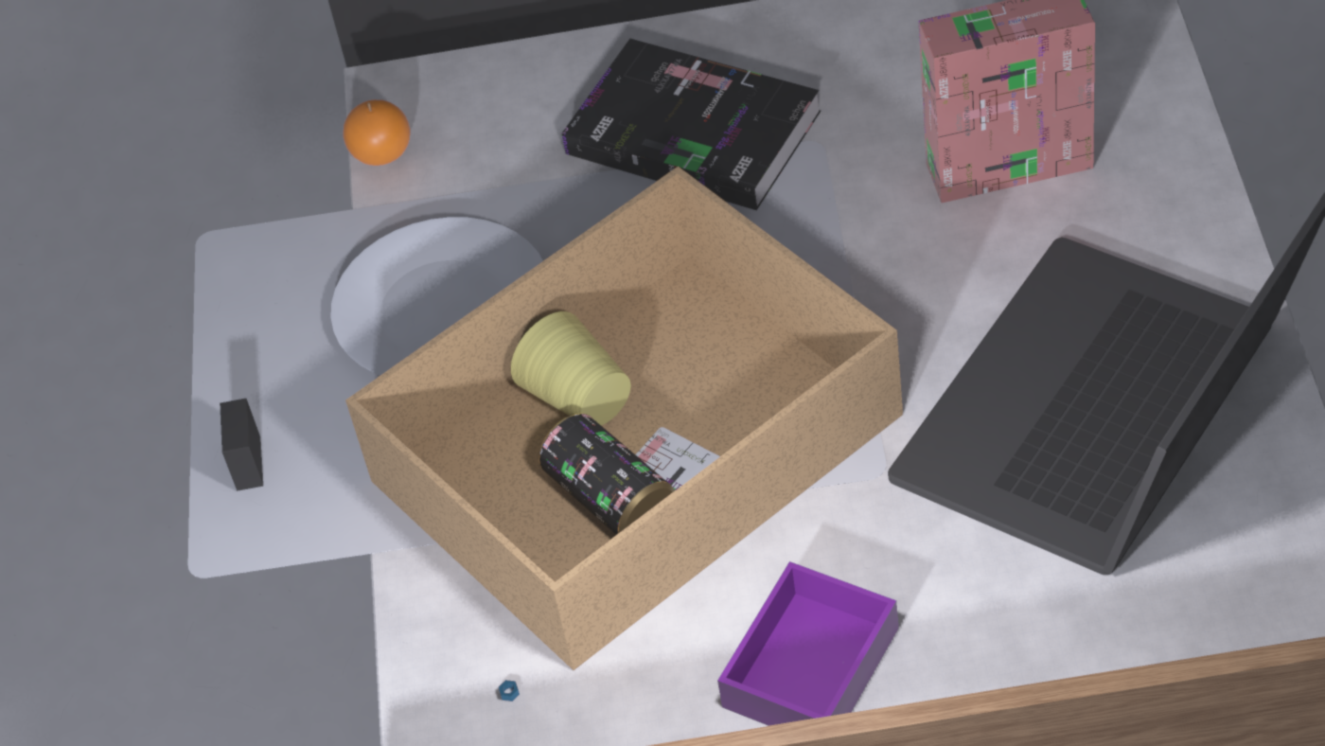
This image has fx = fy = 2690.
Question: In terms of depth, which comes first from the camera: the laptop located at (1088, 399) or the surface at (22, 176)?
Answer: laptop located at (1088, 399)

Question: In terms of depth, which comes first from the camera: the surface at (186, 367) or the tray located at (808, 649)?
Answer: tray located at (808, 649)

Question: In terms of depth, which comes first from the camera: the cup located at (570, 368) or the surface at (919, 724)?
Answer: surface at (919, 724)

Question: Tell me the distance from the viewpoint to the surface at (573, 415). Give it in m. Just the number.
Answer: 2.45

Question: Depth estimate for the box located at (241, 444), please. Give it in m. Just the number.
Answer: 2.48

Question: Could you estimate how far the surface at (475, 271) is from the camera in m? Just the number.
Answer: 2.67

